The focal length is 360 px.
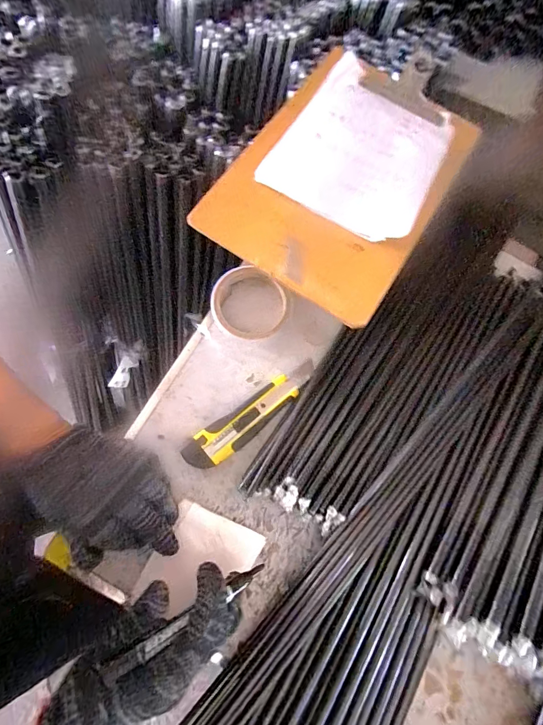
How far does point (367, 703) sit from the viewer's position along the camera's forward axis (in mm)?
320

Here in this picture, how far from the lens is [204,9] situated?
1.848 feet

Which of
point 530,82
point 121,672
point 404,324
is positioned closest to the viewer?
point 121,672

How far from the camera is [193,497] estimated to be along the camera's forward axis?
376 mm

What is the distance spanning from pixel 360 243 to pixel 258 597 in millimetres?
361

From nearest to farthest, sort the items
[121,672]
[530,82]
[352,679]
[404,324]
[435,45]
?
[121,672] → [352,679] → [404,324] → [435,45] → [530,82]

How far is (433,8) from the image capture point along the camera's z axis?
566mm

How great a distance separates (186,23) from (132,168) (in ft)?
0.822

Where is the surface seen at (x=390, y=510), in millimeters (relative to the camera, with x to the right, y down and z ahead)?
(119, 147, 358)

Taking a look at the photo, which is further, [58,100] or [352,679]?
[58,100]

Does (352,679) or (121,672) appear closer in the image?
(121,672)

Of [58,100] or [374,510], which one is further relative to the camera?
[58,100]

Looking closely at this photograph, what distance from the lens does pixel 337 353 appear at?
42.0 cm

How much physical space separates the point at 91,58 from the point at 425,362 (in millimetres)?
703

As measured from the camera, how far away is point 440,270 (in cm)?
44.0

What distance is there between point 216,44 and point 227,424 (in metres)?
0.573

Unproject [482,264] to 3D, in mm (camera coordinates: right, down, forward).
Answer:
(265, -123, 453)

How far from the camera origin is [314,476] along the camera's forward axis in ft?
1.182

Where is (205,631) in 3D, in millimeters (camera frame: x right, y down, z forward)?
(-48, 193, 259)

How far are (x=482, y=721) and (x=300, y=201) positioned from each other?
1.756 feet

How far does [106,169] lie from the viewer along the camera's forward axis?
58.1 centimetres

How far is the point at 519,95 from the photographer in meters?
0.597

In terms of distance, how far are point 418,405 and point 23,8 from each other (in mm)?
864
